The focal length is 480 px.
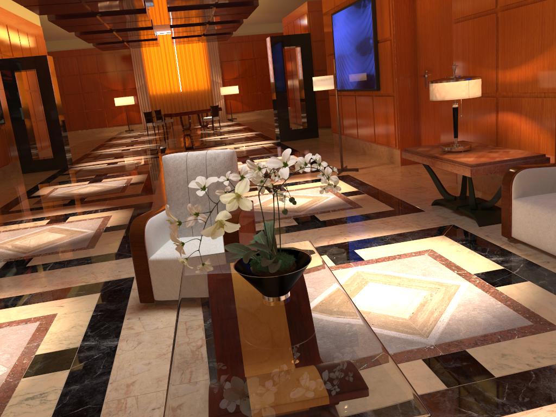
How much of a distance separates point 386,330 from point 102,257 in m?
2.83

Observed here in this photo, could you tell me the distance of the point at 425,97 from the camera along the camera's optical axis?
6.90 m

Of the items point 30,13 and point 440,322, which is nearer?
point 440,322

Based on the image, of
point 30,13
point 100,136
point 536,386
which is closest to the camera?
point 536,386

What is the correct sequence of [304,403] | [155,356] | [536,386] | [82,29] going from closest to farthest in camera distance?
[304,403], [536,386], [155,356], [82,29]

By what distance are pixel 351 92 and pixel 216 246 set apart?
6.23 m

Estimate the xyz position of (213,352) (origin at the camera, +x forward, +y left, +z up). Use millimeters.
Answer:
(1687, 226, -573)

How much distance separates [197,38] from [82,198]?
37.7ft

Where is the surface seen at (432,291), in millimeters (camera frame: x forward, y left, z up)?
(3067, -985, -654)

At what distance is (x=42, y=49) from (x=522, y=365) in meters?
15.6

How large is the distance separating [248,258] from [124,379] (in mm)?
1135

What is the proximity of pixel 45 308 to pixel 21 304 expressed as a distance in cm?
26

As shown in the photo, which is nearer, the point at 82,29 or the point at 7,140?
the point at 7,140

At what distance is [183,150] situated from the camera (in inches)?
476

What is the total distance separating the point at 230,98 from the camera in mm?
22710

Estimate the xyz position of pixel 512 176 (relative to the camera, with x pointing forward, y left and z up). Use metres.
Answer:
(3.62, -1.76, 0.10)

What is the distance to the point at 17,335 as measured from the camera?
304cm

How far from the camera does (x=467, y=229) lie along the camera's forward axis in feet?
13.7

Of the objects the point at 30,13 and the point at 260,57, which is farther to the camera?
the point at 260,57

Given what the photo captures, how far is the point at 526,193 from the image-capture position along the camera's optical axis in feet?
11.9

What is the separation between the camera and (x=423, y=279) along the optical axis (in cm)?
327

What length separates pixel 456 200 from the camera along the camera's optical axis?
468cm

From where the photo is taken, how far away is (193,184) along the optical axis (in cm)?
200
